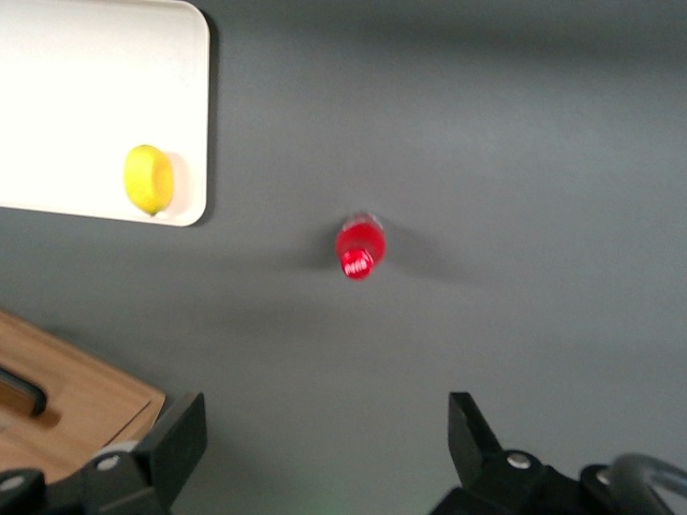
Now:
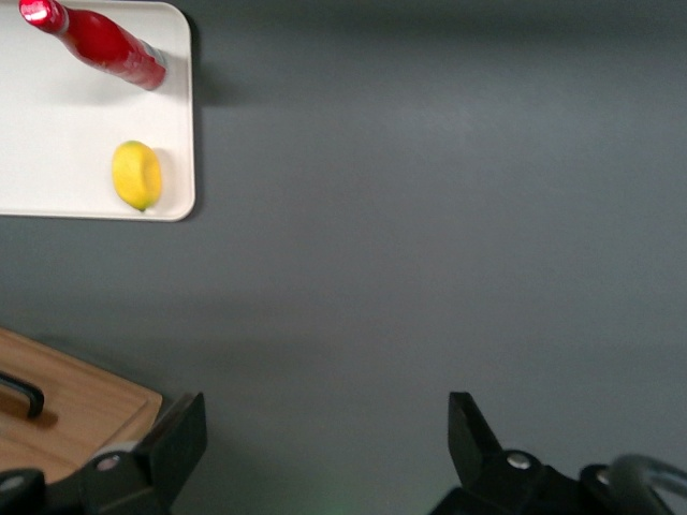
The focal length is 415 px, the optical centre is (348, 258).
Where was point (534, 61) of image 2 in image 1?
[571, 84]
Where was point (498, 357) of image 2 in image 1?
[504, 386]
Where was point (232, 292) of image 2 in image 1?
[239, 300]
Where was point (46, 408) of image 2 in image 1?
[50, 405]
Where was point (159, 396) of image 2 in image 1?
[162, 395]
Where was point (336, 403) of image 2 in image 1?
[336, 417]
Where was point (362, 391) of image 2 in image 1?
[362, 407]
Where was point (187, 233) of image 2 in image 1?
[196, 238]
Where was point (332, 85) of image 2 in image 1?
[353, 97]
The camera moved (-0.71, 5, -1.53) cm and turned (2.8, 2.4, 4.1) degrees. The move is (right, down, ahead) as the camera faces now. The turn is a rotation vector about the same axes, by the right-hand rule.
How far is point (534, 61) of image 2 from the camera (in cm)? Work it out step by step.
In image 1: (571, 84)
Lens distortion: small
Without the rotation = (571, 84) rotated by (-2.8, -2.4, -4.1) degrees = (533, 96)
Shift in y = 96 - 61 = 35 px
Pixels from centre = 96 - 258 = -162 px
Depth = (focal length × move down - pixels from centre × move ahead) / shift = (415 × 5 - (-162) × (-1.53)) / 35 = (2075 - 247.86) / 35 = 1827.14 / 35 = 52.2 cm
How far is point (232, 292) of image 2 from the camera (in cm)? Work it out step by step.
In image 1: (239, 300)
Lens distortion: small
Without the rotation = (239, 300) rotated by (-2.8, -2.4, -4.1) degrees = (224, 330)
Shift in y = 330 - 292 = 38 px
Pixels from centre = 330 - 258 = 72 px
Depth = (focal length × move down - pixels from centre × move ahead) / shift = (415 × 5 - 72 × (-1.53)) / 38 = (2075 - (-110.16)) / 38 = 2185.16 / 38 = 57.5 cm
